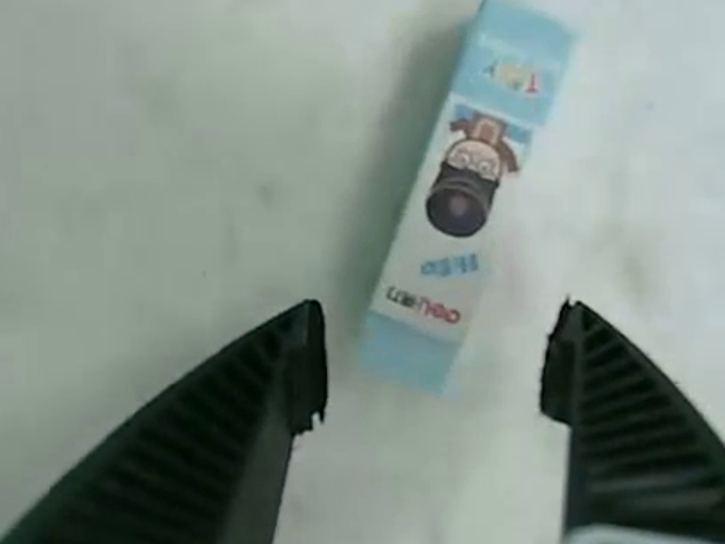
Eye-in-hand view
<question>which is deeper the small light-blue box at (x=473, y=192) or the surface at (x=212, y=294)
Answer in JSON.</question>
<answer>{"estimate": "surface at (x=212, y=294)"}</answer>
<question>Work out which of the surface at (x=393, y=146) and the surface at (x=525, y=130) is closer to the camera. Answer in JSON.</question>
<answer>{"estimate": "surface at (x=525, y=130)"}</answer>
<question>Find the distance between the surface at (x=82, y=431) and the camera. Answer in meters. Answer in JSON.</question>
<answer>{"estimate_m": 0.155}</answer>
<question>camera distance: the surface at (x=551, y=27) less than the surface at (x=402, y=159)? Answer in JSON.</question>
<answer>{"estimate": true}</answer>
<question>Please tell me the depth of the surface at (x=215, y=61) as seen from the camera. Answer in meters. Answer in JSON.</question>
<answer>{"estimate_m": 0.149}</answer>
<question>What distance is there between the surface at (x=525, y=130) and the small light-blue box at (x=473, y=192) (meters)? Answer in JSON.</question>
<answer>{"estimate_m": 0.012}</answer>
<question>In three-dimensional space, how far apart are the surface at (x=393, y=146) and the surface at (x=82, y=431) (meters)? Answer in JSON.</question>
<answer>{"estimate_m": 0.079}</answer>
